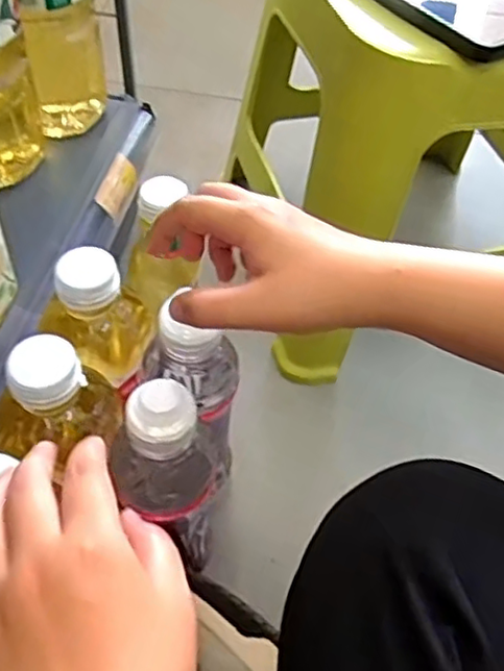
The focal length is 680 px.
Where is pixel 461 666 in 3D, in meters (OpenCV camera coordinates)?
(0.085, 0.133, 0.289)

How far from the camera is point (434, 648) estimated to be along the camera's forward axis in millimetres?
294

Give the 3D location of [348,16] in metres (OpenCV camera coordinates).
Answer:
(0.074, -0.246, 0.504)

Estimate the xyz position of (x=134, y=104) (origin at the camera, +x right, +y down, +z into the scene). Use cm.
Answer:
(-12.1, -23.9, 68.4)

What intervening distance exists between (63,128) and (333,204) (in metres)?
0.278

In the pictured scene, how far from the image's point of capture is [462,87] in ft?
1.568

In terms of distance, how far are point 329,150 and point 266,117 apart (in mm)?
284

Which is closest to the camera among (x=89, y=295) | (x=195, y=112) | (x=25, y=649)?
(x=25, y=649)

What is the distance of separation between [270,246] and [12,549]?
7.25 inches

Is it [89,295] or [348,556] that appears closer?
[348,556]

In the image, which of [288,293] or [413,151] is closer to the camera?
[288,293]

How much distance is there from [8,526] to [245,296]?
0.152 m

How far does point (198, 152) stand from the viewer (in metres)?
0.872

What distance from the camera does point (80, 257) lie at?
443 mm

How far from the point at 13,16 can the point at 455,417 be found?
0.525 m

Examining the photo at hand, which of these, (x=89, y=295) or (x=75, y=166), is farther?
(x=75, y=166)

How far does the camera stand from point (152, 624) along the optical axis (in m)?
0.272

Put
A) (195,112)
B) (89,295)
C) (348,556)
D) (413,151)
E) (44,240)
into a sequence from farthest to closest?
(195,112), (44,240), (413,151), (89,295), (348,556)

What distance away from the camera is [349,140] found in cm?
51.9

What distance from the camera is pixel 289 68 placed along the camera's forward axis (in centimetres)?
72.5

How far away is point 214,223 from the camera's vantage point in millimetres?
370

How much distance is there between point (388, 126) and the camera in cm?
50.3

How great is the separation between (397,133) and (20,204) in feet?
1.091
